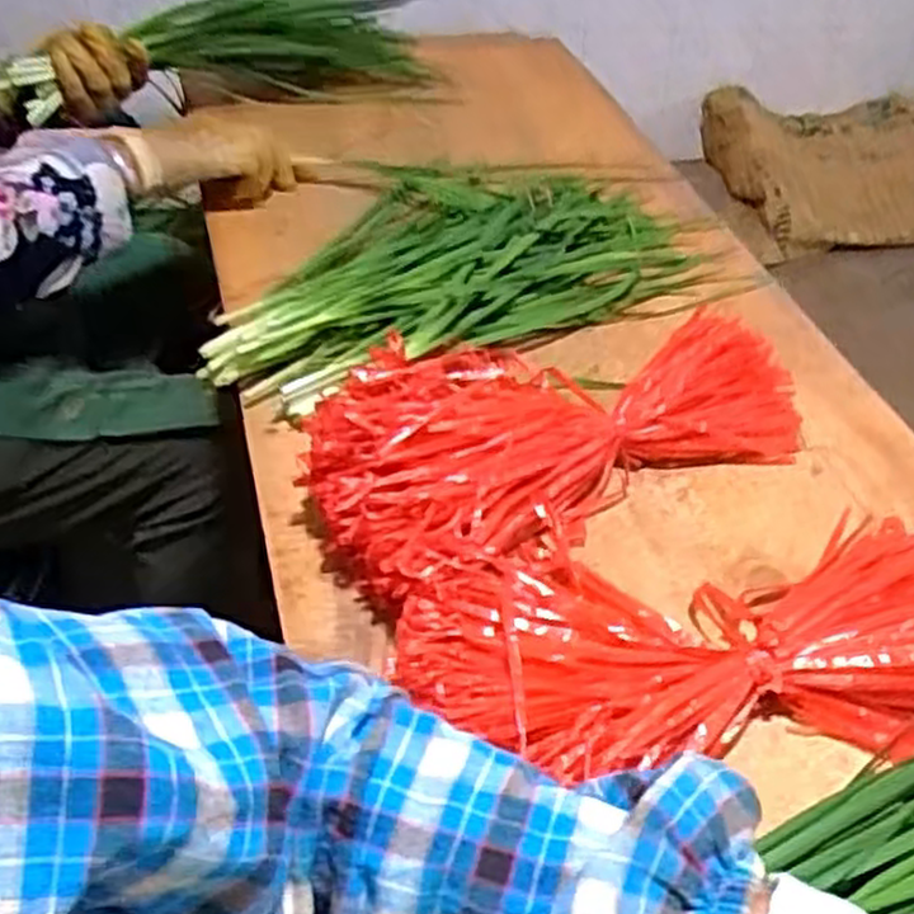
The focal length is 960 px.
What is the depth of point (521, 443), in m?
0.61
